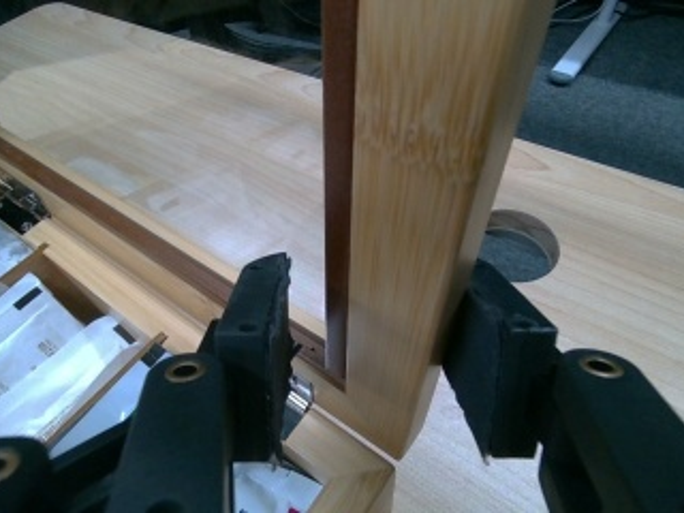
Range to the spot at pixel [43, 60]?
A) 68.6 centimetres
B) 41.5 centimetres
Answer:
B)
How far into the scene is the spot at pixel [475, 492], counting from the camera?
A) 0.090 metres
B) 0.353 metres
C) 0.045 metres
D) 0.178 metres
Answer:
D)
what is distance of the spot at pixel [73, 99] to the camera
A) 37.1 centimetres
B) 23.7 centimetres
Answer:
A)
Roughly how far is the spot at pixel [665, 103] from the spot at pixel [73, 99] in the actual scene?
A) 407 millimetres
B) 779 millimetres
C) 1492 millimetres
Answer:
C)
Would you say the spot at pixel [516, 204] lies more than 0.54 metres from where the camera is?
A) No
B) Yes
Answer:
A)
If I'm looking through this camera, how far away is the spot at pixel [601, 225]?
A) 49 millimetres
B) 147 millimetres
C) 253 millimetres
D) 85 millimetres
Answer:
C)
